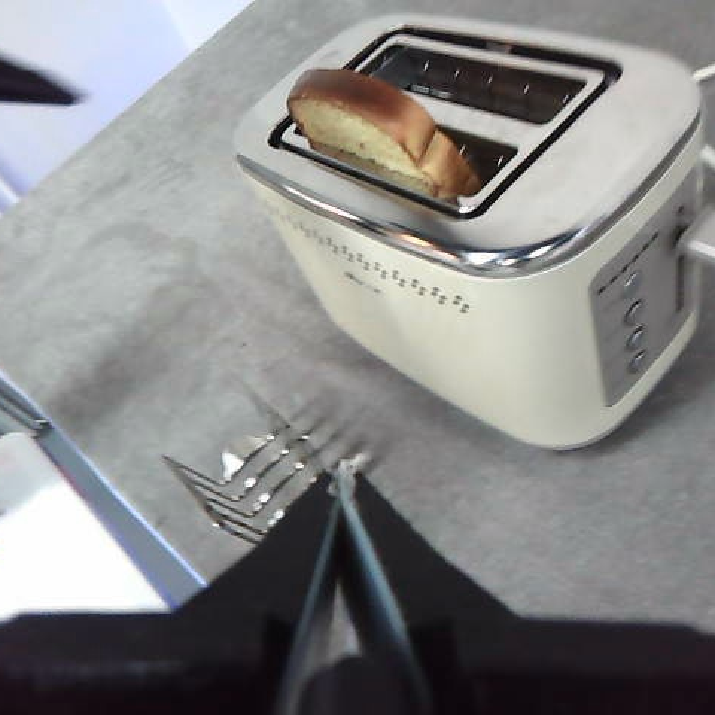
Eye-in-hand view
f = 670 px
Input: Give me a length estimate for the bread at pixel (359, 119). Tell me briefly.
Output: 9.4 cm, roughly.
Input: Judging by the image, how wide do you think the toaster at pixel (535, 298) is? Tell me briefly.
Output: About 28.2 cm, judging by the image.
Input: So how far away from us is the toaster at pixel (535, 298) in this picture? Answer in a sentence.
Output: The camera is 28.8 cm from the toaster at pixel (535, 298).
Input: Find the distance between the bread at pixel (359, 119) and the toaster at pixel (535, 298). Tell me briefly.
Output: About 11.2 cm, straight-line.
